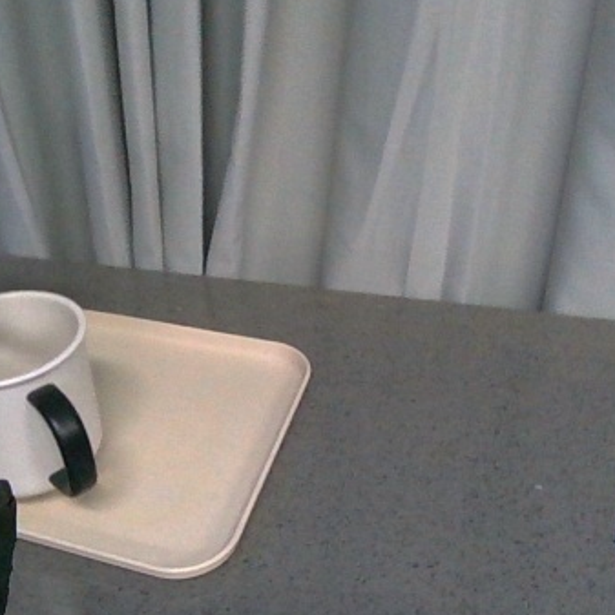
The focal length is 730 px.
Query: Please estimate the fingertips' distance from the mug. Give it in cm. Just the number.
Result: 29.6
